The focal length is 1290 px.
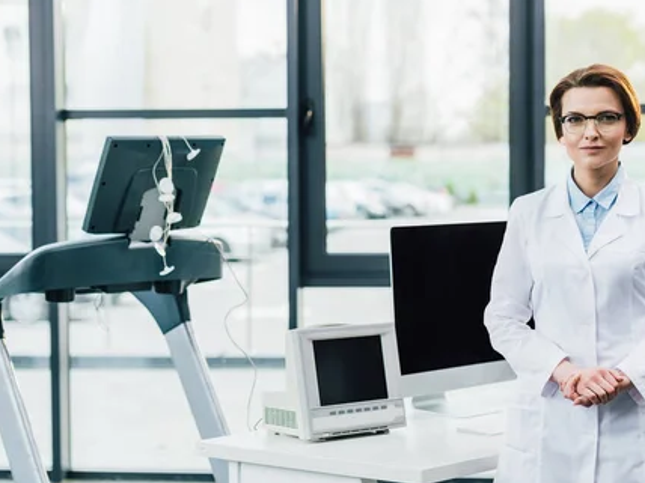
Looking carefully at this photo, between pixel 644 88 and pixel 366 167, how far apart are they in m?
1.05

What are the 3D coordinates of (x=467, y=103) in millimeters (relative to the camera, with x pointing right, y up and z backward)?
(538, 513, -4776)

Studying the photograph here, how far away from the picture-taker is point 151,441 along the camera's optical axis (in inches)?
195

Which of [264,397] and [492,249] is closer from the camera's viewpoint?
[264,397]

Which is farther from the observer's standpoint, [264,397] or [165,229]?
[165,229]

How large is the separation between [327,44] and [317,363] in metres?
2.41

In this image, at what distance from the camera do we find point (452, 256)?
3134mm

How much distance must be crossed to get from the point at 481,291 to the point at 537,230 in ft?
2.33

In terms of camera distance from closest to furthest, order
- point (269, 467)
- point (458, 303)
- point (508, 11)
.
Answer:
point (269, 467) < point (458, 303) < point (508, 11)

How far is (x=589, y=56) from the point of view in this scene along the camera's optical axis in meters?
4.70

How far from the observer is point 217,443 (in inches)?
101

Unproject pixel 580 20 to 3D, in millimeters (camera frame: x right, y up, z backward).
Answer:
(937, 803, -4690)

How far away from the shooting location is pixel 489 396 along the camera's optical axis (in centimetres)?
324

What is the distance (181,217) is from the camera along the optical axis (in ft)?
10.6

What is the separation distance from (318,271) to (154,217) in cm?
162

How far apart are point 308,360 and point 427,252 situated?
613 mm

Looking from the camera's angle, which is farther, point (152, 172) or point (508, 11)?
point (508, 11)

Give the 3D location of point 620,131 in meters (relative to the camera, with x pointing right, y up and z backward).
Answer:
(0.55, 0.20, -2.40)

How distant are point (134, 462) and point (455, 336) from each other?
2.21 m

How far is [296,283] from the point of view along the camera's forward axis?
187 inches

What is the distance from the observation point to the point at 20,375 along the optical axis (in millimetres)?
5032

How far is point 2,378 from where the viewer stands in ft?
10.3

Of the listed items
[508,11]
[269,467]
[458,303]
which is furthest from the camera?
[508,11]
